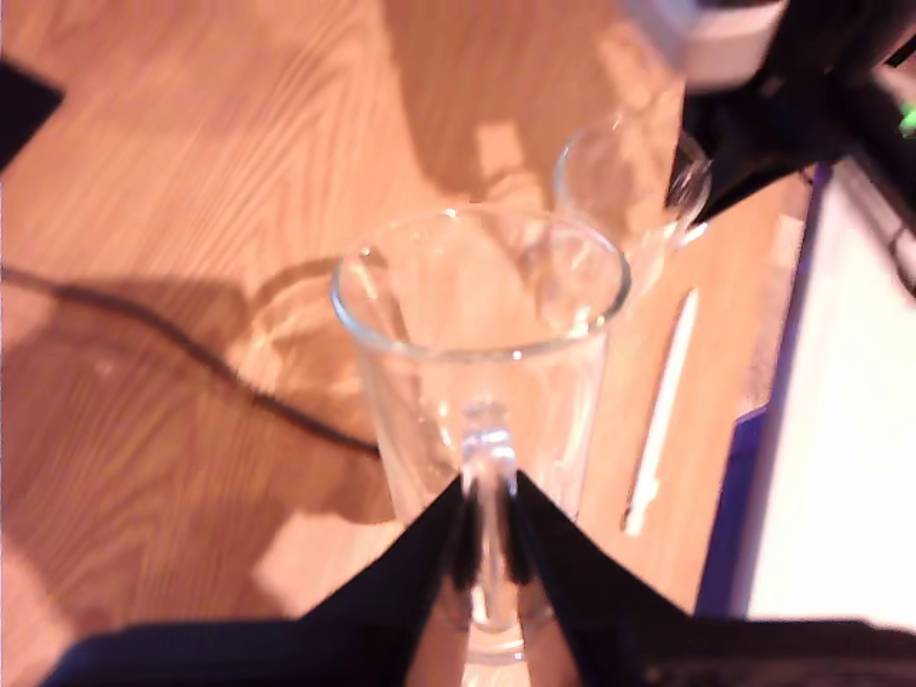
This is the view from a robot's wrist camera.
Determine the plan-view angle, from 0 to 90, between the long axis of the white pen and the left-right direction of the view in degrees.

71 deg

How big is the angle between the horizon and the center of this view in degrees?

73 deg

